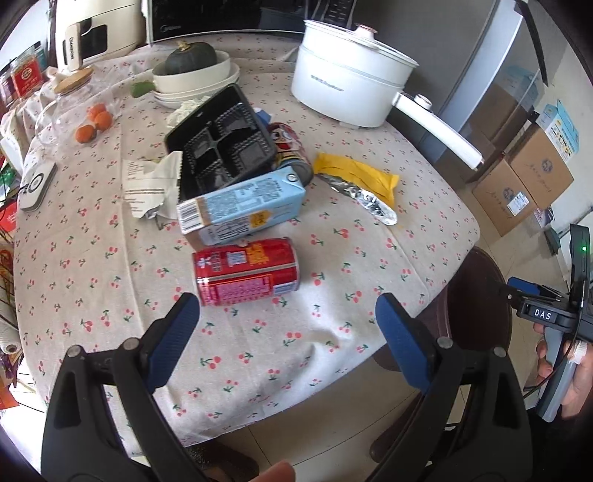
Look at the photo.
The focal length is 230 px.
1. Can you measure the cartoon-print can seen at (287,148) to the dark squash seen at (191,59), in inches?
10.4 inches
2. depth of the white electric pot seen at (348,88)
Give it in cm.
31.9 centimetres
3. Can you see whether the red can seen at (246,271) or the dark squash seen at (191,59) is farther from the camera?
the dark squash
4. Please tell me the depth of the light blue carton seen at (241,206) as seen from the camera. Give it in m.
0.195 metres
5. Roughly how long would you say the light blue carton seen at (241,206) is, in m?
0.117 metres
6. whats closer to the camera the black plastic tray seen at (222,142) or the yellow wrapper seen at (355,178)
the black plastic tray
